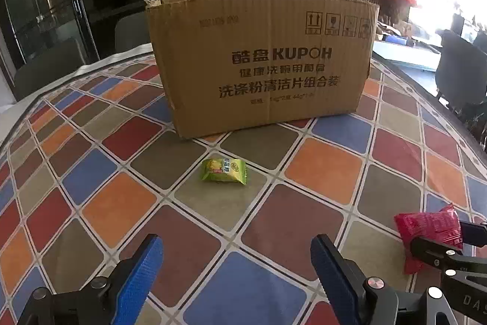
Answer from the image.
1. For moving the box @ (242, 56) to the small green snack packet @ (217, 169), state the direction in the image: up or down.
Down
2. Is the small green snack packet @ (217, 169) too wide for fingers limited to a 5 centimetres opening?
No
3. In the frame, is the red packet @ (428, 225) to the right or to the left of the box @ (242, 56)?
Right
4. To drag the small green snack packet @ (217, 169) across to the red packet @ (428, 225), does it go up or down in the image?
Down
